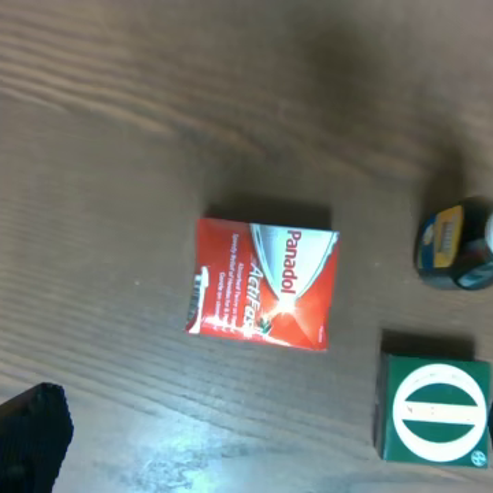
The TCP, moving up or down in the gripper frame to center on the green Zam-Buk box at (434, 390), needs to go 12.2 centimeters down.
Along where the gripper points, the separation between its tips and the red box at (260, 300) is 14.8 centimeters.
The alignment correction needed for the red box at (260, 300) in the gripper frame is 0.4 centimeters left and 6.9 centimeters down.
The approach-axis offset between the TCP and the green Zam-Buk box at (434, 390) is 13.0 centimeters.
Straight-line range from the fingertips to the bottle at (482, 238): 16.2 centimeters.
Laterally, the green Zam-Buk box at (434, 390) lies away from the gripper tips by 10.0 centimeters right.
